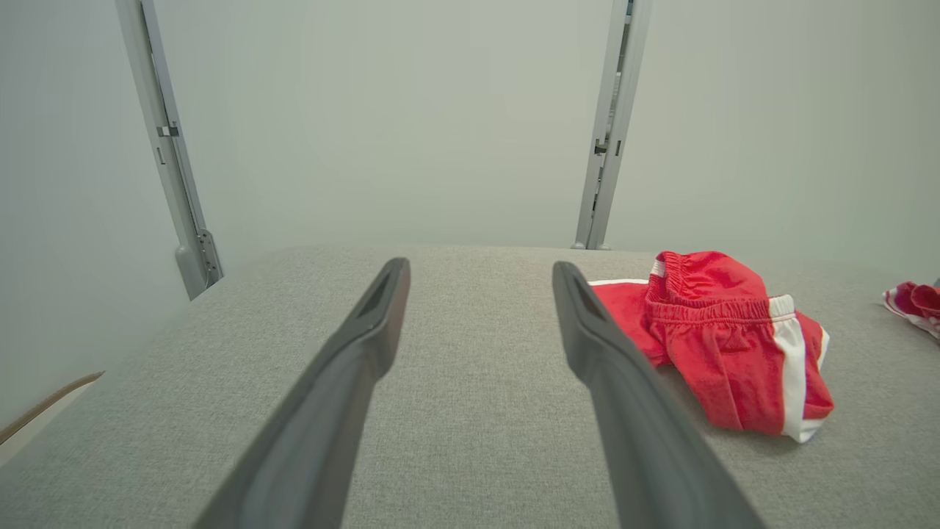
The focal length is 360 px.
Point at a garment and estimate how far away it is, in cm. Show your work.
Pixel: (723, 341)
Edges: (684, 379), (768, 296)
Apparent size = sqrt((768 - 684)^2 + (379 - 296)^2) = 118 px
True size: about 8.8 cm
Distance from the camera = focal length * true size / apparent size = 360 * 8.8 / 118 = 26.8 cm
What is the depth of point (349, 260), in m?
0.506
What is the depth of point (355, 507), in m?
0.216
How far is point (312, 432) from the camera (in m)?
0.057
